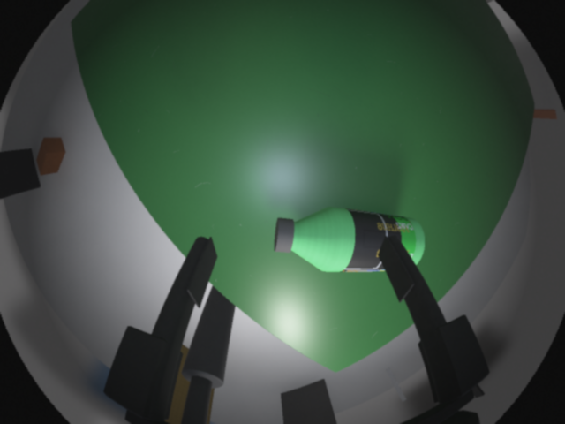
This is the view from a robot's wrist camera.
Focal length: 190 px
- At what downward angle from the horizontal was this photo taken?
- 75 deg
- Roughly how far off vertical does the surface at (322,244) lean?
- 59 deg
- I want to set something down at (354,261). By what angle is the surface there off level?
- 16 deg
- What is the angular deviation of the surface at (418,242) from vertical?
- 66 deg
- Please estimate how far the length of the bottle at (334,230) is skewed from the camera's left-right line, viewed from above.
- 8 deg
